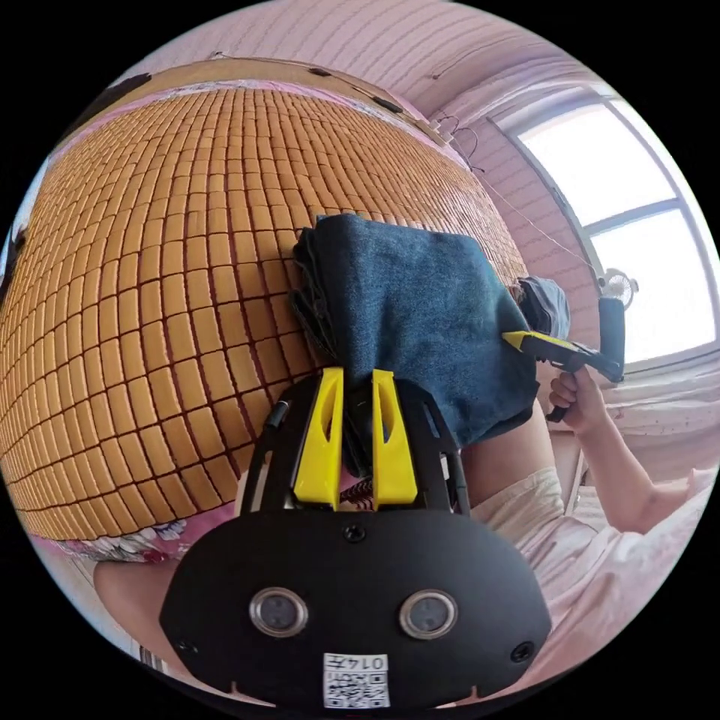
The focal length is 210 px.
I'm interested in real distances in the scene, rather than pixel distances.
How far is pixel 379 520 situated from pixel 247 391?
0.542 feet

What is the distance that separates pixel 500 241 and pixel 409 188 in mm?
541

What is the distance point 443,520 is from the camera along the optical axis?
0.156ft

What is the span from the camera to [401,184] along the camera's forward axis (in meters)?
0.36

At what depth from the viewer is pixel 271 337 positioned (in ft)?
0.63

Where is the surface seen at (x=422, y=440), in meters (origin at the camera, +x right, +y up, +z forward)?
(0.024, -0.029, 0.079)

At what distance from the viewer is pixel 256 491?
0.06 m

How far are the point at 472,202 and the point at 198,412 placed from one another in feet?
3.25

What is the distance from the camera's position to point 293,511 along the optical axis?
50 mm

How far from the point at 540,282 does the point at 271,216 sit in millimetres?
766

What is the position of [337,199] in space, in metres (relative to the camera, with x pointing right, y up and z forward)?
(-0.038, 0.258, 0.262)

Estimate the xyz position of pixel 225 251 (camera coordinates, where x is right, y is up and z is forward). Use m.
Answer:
(-0.144, 0.122, 0.175)

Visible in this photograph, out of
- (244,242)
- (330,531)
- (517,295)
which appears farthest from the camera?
(517,295)

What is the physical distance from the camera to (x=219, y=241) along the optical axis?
0.17 m

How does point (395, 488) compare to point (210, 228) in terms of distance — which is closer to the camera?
point (395, 488)

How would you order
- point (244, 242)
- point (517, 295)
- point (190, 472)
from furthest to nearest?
point (517, 295), point (244, 242), point (190, 472)

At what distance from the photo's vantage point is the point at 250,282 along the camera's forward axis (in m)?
0.19

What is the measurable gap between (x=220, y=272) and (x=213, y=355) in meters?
0.09

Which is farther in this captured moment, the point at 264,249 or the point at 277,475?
the point at 264,249

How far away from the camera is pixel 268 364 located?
7.32 inches

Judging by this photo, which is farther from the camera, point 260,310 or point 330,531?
point 260,310

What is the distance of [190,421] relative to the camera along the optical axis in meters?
0.14

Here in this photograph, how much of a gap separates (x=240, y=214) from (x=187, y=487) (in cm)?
29.2
